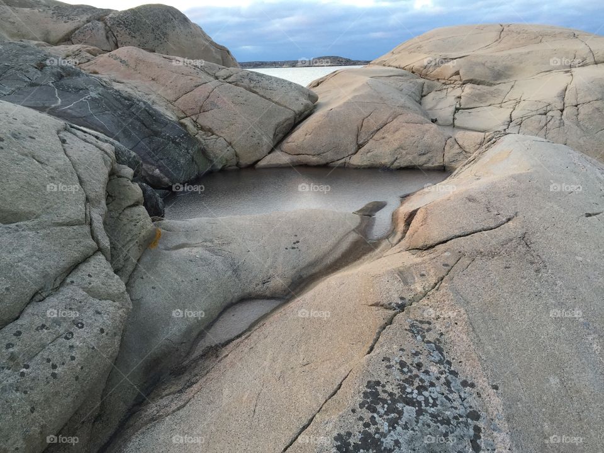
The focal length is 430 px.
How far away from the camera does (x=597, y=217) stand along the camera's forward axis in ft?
14.0

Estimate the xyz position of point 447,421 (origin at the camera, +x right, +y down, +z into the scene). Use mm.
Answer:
(863, 1159, 2578)

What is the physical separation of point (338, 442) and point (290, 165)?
8.48m

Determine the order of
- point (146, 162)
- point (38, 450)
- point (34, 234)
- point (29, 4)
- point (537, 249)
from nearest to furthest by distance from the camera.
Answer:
1. point (38, 450)
2. point (34, 234)
3. point (537, 249)
4. point (146, 162)
5. point (29, 4)

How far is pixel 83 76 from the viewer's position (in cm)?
850

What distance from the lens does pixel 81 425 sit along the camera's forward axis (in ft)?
9.75

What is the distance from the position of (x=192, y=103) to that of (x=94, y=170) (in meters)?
6.89

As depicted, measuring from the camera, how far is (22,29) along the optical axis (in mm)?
12977

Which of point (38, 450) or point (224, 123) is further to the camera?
point (224, 123)

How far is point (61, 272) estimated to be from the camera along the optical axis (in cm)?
308

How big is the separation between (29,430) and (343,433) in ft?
6.01

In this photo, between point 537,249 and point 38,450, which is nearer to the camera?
point 38,450

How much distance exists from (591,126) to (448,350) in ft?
31.6

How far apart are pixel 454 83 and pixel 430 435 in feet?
39.7

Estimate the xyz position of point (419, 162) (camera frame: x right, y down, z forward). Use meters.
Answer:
(2.65, -1.45, 9.73)

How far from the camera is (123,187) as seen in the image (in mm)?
4711

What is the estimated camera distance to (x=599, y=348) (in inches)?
121

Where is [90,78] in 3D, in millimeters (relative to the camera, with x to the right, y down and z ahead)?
(-4198, -2925, 8586)

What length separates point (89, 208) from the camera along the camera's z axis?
143 inches

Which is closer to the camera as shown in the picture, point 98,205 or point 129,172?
point 98,205

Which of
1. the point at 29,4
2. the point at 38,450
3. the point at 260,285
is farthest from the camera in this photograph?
the point at 29,4

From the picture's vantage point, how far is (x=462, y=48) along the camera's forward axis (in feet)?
46.3

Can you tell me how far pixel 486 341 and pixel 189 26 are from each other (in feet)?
50.7
